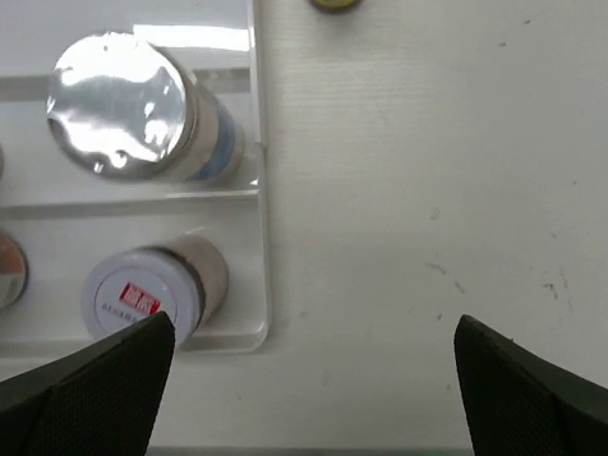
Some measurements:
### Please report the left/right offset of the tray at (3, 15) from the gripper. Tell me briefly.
I'd say 21.6 centimetres to the left.

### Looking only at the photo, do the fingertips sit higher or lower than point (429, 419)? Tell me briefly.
The fingertips are higher in the photo.

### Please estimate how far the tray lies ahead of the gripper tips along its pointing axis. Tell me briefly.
That'd be 25.7 centimetres.

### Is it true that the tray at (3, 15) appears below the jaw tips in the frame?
No.

